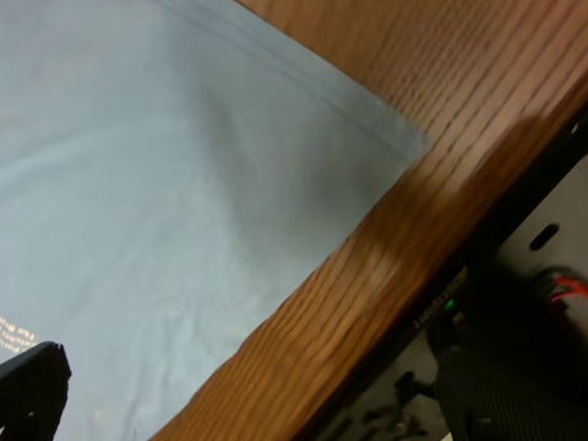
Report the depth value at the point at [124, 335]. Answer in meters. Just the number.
0.259
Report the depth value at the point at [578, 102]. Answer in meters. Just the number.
0.198
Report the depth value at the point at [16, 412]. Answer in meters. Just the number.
0.071
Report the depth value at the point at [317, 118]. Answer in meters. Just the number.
0.197
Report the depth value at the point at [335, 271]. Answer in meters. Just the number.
0.240
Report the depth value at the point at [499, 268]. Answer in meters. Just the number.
0.230
